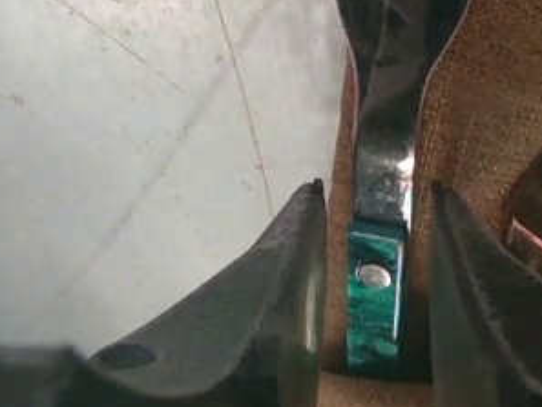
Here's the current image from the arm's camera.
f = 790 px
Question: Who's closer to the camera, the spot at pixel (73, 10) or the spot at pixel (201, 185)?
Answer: I'd say the spot at pixel (73, 10).

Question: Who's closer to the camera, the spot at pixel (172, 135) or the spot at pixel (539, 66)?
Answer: I'd say the spot at pixel (539, 66).

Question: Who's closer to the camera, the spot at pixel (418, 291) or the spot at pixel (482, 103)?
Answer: I'd say the spot at pixel (482, 103).

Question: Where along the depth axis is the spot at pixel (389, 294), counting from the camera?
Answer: Approximately 15.9cm.

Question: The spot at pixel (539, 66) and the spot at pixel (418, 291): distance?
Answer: It's about 5.6cm.

